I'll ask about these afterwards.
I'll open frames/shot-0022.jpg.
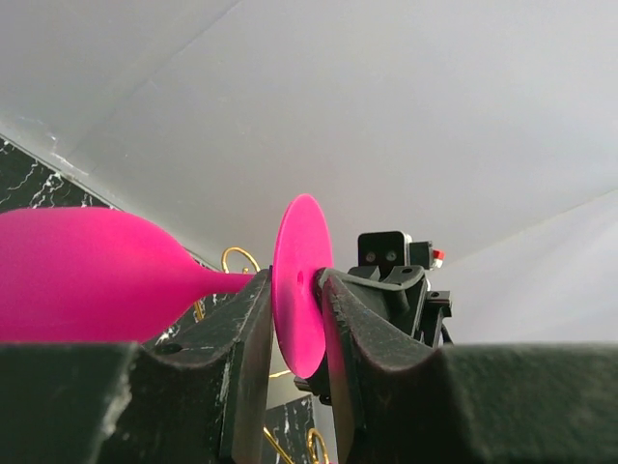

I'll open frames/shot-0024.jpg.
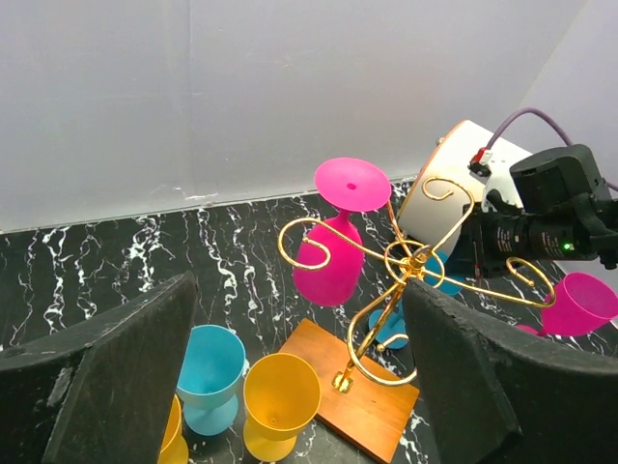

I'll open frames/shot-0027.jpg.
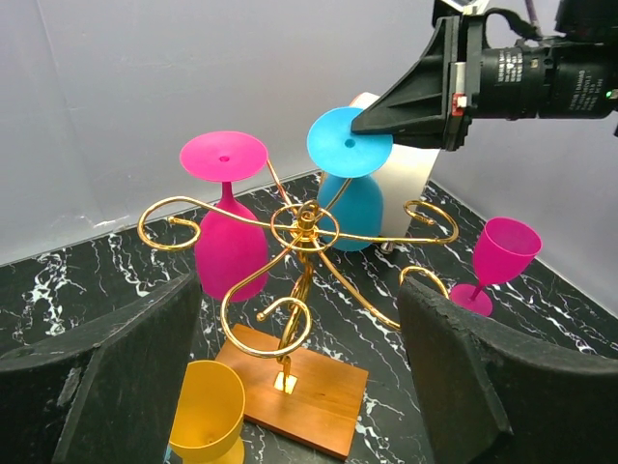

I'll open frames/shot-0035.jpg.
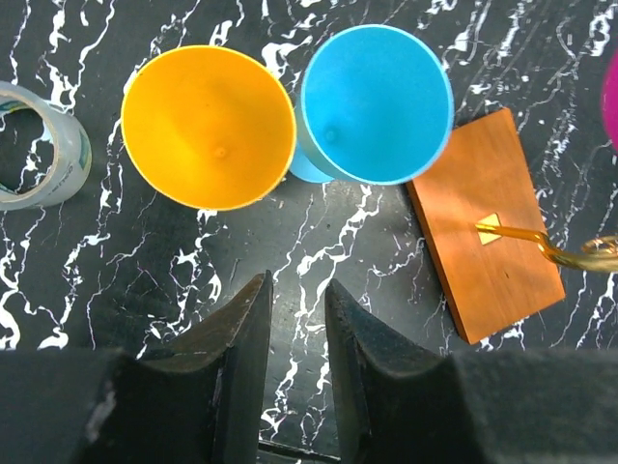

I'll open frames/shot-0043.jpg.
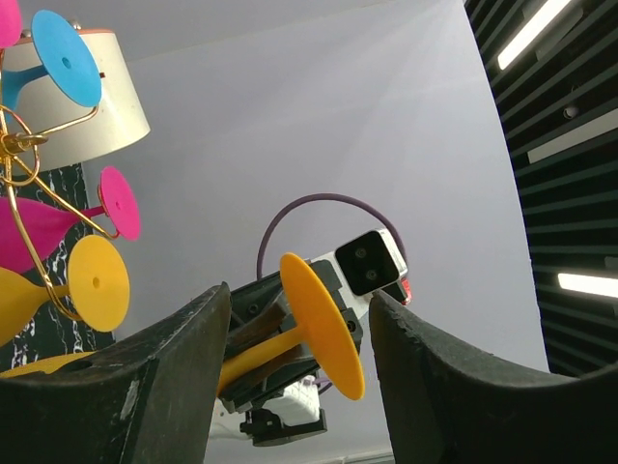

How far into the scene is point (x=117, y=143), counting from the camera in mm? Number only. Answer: 588
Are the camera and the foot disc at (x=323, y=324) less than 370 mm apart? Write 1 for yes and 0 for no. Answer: 1
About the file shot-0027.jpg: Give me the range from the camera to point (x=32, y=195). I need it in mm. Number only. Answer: 634
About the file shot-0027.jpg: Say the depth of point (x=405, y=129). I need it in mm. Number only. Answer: 324
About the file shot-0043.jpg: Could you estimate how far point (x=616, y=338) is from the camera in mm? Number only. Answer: 2374
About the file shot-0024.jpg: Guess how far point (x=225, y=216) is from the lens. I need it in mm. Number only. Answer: 784
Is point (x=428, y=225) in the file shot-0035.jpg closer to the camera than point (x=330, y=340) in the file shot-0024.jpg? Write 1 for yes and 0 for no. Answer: 1
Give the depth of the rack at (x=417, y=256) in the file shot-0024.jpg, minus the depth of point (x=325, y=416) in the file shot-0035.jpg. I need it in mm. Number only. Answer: -57
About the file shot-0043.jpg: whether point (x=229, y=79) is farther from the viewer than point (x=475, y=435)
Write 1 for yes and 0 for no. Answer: 1
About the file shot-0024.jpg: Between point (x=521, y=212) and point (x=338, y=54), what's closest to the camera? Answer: point (x=521, y=212)
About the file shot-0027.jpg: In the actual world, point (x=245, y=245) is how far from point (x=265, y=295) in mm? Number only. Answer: 279
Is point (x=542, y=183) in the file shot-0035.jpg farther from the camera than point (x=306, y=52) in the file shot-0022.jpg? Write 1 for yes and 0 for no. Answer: 0
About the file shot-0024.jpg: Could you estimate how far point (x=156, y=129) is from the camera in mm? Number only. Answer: 670
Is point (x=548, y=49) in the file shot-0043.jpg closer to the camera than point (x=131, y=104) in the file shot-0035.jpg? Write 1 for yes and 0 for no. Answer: 0
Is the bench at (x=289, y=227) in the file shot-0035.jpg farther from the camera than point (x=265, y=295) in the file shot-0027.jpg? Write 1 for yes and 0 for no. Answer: 0
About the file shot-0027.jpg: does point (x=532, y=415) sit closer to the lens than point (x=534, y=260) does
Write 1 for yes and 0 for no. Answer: 1
